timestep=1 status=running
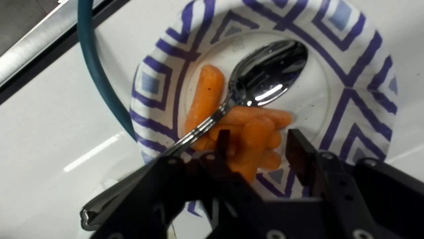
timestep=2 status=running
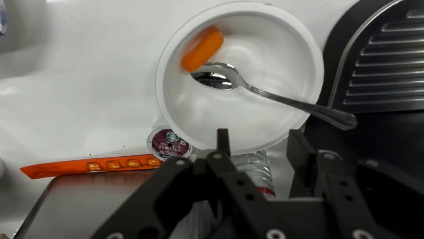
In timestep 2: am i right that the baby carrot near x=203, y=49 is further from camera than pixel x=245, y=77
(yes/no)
No

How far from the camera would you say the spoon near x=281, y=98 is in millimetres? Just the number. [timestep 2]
262

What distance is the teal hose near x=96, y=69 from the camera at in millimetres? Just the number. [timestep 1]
150

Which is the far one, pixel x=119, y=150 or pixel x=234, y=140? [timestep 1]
pixel x=119, y=150

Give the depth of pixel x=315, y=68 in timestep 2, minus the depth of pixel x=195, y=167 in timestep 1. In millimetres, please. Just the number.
104

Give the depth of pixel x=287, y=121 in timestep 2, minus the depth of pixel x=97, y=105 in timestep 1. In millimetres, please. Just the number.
99

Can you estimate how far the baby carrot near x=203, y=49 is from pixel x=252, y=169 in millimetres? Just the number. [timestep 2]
151

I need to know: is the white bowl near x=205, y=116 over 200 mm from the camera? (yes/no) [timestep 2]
Yes

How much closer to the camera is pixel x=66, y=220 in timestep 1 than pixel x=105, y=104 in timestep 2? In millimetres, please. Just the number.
79

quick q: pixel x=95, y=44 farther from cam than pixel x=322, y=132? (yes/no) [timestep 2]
No

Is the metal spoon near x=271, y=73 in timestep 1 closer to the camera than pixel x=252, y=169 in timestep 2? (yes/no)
Yes

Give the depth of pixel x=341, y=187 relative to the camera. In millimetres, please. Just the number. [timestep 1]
94

